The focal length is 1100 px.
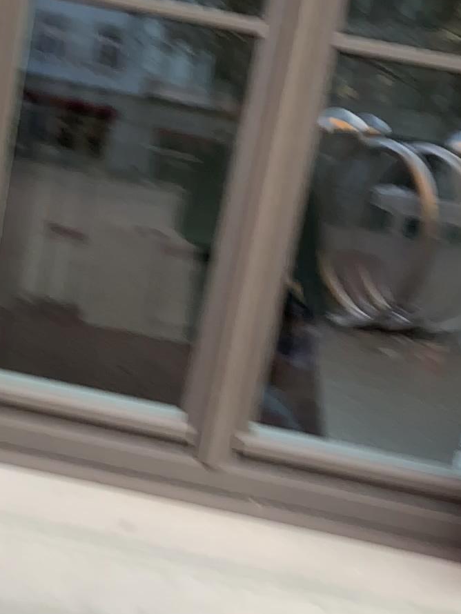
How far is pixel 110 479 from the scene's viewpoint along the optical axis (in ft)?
6.83

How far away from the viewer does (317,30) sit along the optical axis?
6.64ft

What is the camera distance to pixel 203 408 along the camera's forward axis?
6.97ft

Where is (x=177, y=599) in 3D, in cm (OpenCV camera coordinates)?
(-9, 50, 187)

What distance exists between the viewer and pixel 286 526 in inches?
81.0

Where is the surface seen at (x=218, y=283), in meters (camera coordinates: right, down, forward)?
(-0.02, -0.04, 2.08)

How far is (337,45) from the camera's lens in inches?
82.9

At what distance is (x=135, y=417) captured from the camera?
2163 mm

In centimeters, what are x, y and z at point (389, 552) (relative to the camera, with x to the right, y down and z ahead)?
(30, 46, 204)

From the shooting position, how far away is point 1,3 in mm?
2017

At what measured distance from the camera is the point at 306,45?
2019 millimetres

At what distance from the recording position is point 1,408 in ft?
7.07
